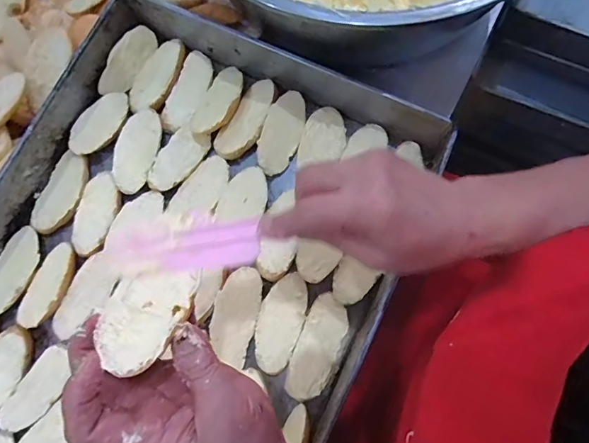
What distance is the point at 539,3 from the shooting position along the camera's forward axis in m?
0.490

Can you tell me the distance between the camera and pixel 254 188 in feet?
1.358

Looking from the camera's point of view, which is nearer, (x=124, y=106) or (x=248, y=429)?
(x=248, y=429)

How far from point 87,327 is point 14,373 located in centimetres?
24.2

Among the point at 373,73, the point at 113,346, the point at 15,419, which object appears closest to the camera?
the point at 113,346

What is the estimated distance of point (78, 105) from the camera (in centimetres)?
43.2

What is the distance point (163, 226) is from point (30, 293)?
0.224 m

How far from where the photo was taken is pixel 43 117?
40.4cm

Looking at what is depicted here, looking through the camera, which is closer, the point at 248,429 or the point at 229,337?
the point at 248,429

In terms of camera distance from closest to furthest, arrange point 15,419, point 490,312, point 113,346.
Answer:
point 113,346 → point 490,312 → point 15,419

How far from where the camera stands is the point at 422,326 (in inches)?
14.45

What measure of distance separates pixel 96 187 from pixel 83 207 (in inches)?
0.93

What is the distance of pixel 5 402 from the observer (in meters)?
0.391

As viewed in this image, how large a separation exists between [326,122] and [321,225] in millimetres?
201

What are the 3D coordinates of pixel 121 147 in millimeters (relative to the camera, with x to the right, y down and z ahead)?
(-179, -77, 433)

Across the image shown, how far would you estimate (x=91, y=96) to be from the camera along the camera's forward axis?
43.8cm

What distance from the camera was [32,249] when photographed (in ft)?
1.360

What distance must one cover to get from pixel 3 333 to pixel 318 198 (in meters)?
0.353

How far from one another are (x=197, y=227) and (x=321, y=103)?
228mm

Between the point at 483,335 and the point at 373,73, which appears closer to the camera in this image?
the point at 483,335

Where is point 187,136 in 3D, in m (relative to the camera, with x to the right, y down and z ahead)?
(-0.111, -0.088, 0.437)

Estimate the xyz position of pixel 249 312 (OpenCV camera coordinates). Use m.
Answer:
(-0.043, 0.086, 0.399)

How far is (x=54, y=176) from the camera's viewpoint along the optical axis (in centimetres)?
44.1
